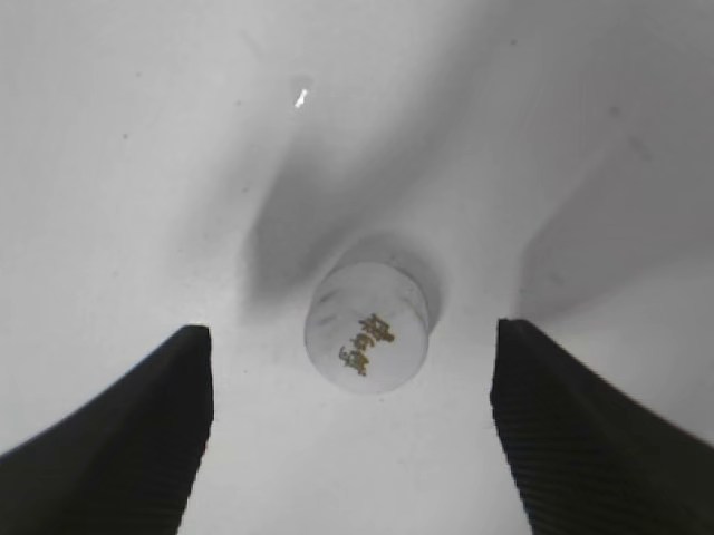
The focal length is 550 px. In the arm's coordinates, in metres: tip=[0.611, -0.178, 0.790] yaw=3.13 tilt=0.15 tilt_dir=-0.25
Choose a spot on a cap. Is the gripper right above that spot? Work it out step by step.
Cap: pixel (366, 327)
Spot straight below the gripper: (357, 349)
Offset right in the picture ≈ 0.002 m
Offset up in the picture ≈ 0.006 m
Picture right, in the arm's axes = (cos(yaw), sin(yaw)) = (cos(3.13), sin(3.13)) = (-1.000, 0.012)
Picture up, in the arm's axes = (-sin(yaw), cos(yaw)) = (-0.012, -1.000)
Move = offset right × picture right + offset up × picture up = 0.002 × (-1.000, 0.012) + 0.006 × (-0.012, -1.000) = (-0.002, -0.006) m
Goal = tip + move = (0.611, -0.178) + (-0.002, -0.006) = (0.609, -0.184) m
Length of the move = √((-0.002)² + (-0.006)²) = 0.006 m
Lined up (within 0.02 m)? 0.006 < 0.02, so yes
